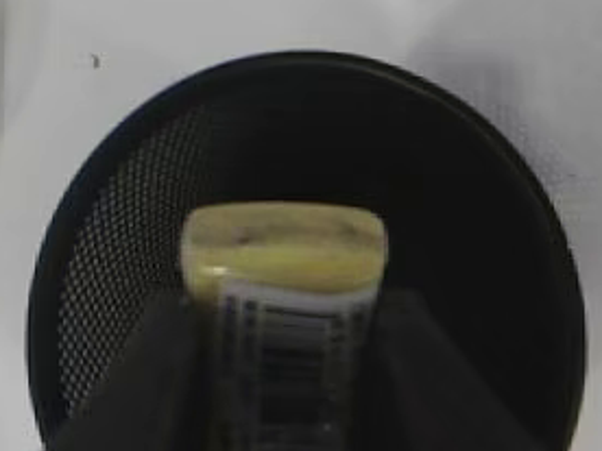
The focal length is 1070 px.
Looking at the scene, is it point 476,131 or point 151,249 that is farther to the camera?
point 151,249

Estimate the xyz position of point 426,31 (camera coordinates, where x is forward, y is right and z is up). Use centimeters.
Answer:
(26.5, 3.2, 4.9)

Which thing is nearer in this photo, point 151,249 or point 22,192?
point 151,249

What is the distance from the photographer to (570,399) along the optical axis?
0.15m

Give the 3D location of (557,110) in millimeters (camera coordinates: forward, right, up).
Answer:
(257, 62, 28)

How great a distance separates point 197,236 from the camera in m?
0.11

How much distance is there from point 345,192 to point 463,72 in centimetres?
10.0

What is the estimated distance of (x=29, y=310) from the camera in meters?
0.17

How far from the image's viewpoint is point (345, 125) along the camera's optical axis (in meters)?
0.17

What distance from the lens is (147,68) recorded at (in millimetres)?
278

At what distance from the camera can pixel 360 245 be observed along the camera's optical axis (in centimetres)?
11.2

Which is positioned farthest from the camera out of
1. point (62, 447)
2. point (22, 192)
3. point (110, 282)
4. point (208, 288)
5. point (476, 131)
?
point (22, 192)

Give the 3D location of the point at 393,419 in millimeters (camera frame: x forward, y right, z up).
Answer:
(94, 8, -16)

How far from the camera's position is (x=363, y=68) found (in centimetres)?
16.3

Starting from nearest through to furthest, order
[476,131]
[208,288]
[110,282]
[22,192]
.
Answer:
1. [208,288]
2. [476,131]
3. [110,282]
4. [22,192]

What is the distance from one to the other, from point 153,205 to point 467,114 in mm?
56

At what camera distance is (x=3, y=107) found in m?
0.28

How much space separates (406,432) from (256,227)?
0.03 meters

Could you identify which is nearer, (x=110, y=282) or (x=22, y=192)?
(x=110, y=282)

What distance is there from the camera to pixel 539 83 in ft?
0.85

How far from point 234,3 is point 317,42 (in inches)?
0.98

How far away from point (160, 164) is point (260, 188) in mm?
17

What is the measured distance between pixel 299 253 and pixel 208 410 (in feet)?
0.06
